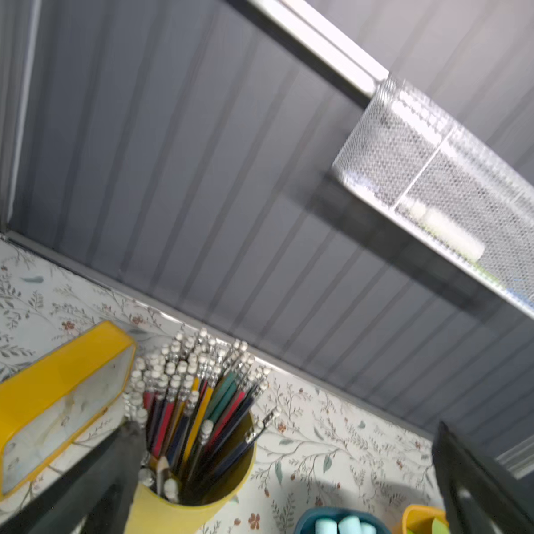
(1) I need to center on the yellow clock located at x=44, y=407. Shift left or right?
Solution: Left, as far as I can tell.
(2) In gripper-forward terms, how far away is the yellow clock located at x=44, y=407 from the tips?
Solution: Approximately 11.1 centimetres.
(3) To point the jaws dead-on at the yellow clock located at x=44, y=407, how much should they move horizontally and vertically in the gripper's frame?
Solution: The gripper should go 20.1 centimetres left and 12.4 centimetres down.
